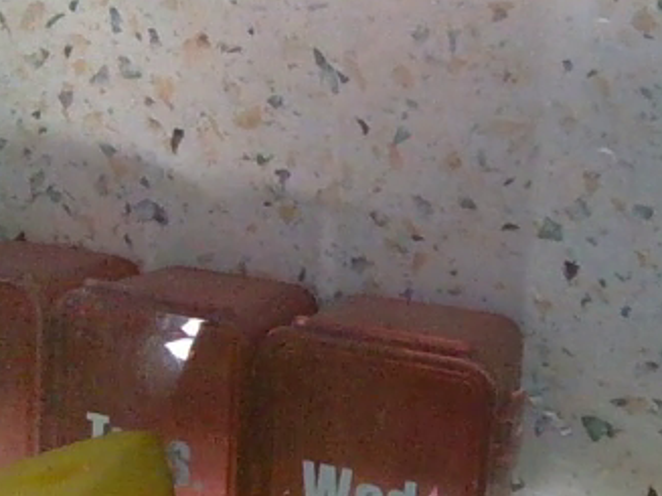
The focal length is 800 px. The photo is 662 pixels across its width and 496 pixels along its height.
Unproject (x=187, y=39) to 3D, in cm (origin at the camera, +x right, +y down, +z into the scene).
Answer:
(-2.1, -3.0, 11.6)

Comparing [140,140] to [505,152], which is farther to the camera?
[140,140]

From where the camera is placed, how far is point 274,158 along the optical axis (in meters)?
0.114

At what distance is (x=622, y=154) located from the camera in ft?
0.311

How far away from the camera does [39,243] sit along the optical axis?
0.126 meters

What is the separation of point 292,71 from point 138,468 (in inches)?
2.13

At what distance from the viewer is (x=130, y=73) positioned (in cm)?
12.0

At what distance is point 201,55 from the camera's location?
0.116 metres

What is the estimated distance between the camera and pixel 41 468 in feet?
0.282

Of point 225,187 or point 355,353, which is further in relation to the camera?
point 225,187

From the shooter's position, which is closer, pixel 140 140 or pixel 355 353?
pixel 355 353

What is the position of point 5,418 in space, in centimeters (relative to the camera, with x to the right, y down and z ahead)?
(-4.1, 2.1, 10.9)

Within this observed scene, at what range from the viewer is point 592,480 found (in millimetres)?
103

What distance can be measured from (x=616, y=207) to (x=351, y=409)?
0.041 m

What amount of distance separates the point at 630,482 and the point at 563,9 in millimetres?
61

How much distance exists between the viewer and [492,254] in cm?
10.4

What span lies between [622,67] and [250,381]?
5.9 cm

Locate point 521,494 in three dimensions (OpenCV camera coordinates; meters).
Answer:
(0.026, 0.033, 0.107)

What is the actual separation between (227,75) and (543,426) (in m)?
0.065

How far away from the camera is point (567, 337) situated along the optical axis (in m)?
0.101

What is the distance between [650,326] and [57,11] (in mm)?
98
